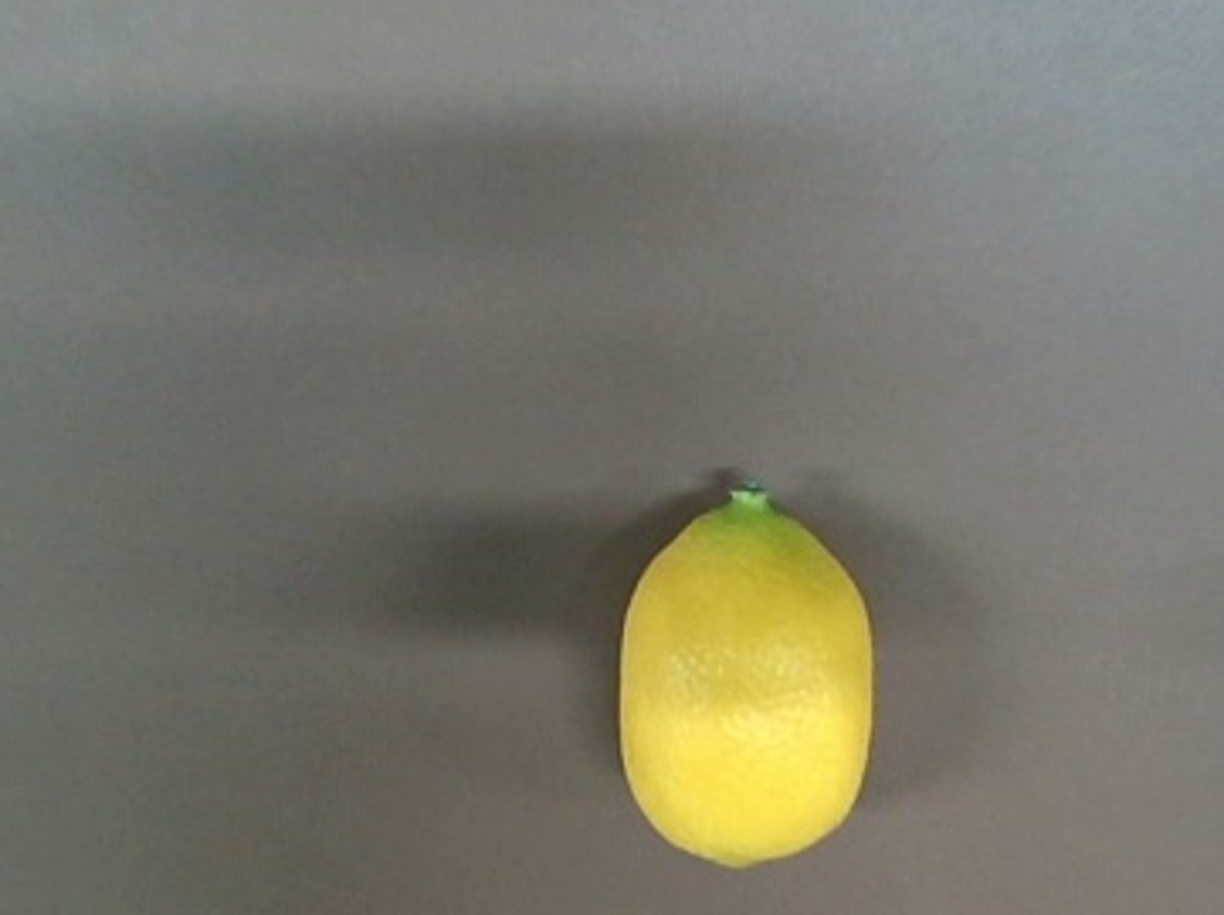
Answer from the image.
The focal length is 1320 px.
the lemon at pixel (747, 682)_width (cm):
5.8
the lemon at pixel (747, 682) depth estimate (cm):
29.0
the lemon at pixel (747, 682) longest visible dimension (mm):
91
